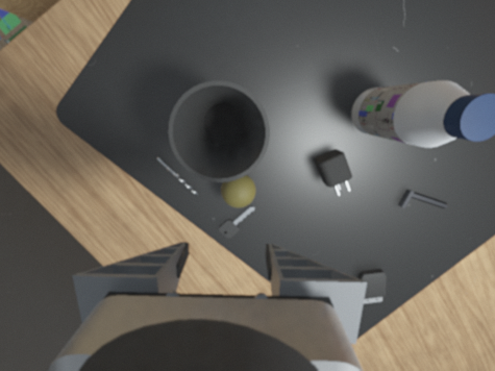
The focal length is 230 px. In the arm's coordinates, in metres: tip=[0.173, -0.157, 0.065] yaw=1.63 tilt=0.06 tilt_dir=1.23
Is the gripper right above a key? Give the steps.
Key: pixel (232, 225)
Spot straight below the gripper: (229, 185)
Gap right in the picture ≈ 0.004 m
Gap up in the picture ≈ -0.064 m
Picture right, in the arm's axes = (cos(yaw), sin(yaw)) = (cos(1.63), sin(1.63)) = (-0.059, 0.998)
Picture up, in the arm's axes = (-sin(yaw), cos(yaw)) = (-0.998, -0.059)
Move = gap right * picture right + gap up * picture up = 0.004 * (-0.059, 0.998) + (-0.064) * (-0.998, -0.059) = (0.064, 0.008) m
New position = tip + move = (0.173, -0.157) + (0.064, 0.008) = (0.237, -0.149) m
Distance to move = sqrt(0.064^2 + 0.008^2) = 0.064 m
Lined up (within 0.02 m)? 0.064 >= 0.02, so no
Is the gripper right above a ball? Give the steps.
Ball: pixel (239, 192)
Spot straight below the gripper: (229, 185)
Gap right in the picture ≈ 0.011 m
Gap up in the picture ≈ -0.006 m
Picture right, in the arm's axes = (cos(yaw), sin(yaw)) = (cos(1.63), sin(1.63)) = (-0.059, 0.998)
Picture up, in the arm's axes = (-sin(yaw), cos(yaw)) = (-0.998, -0.059)
Move = gap right * picture right + gap up * picture up = 0.011 * (-0.059, 0.998) + (-0.006) * (-0.998, -0.059) = (0.005, 0.011) m
New position = tip + move = (0.173, -0.157) + (0.005, 0.011) = (0.178, -0.146) m
Distance to move = sqrt(0.005^2 + 0.011^2) = 0.012 m
Lined up (within 0.02 m)? 0.012 < 0.02, so yes
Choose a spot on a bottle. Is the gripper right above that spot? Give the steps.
Bottle: pixel (428, 114)
Spot straight below the gripper: (229, 185)
Gap right in the picture ≈ 0.147 m
Gap up in the picture ≈ 0.078 m
Picture right, in the arm's axes = (cos(yaw), sin(yaw)) = (cos(1.63), sin(1.63)) = (-0.059, 0.998)
Picture up, in the arm's axes = (-sin(yaw), cos(yaw)) = (-0.998, -0.059)
Move = gap right * picture right + gap up * picture up = 0.147 * (-0.059, 0.998) + 0.078 * (-0.998, -0.059) = (-0.087, 0.142) m
New position = tip + move = (0.173, -0.157) + (-0.087, 0.142) = (0.086, -0.015) m
Distance to move = sqrt((-0.087)^2 + 0.142^2) = 0.167 m
Lined up (within 0.02 m)? 0.167 >= 0.02, so no
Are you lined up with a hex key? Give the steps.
Hex key: pixel (420, 197)
Spot straight below the gripper: (229, 185)
Gap right in the picture ≈ 0.238 m
Gap up in the picture ≈ -0.026 m
Picture right, in the arm's axes = (cos(yaw), sin(yaw)) = (cos(1.63), sin(1.63)) = (-0.059, 0.998)
Picture up, in the arm's axes = (-sin(yaw), cos(yaw)) = (-0.998, -0.059)
Move = gap right * picture right + gap up * picture up = 0.238 * (-0.059, 0.998) + (-0.026) * (-0.998, -0.059) = (0.012, 0.239) m
New position = tip + move = (0.173, -0.157) + (0.012, 0.239) = (0.185, 0.082) m
Distance to move = sqrt(0.012^2 + 0.239^2) = 0.239 m
Lined up (within 0.02 m)? 0.239 >= 0.02, so no
